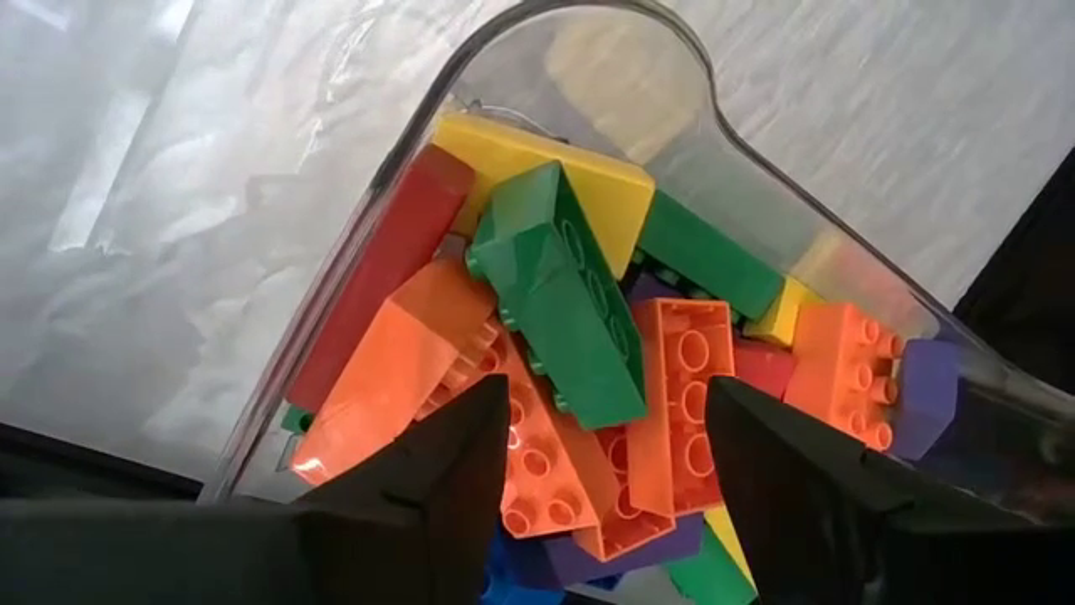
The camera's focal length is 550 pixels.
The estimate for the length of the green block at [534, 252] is 70 mm.
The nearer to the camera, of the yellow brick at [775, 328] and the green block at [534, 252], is the green block.
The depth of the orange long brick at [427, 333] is 117 mm.
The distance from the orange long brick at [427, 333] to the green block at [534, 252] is 29 mm.
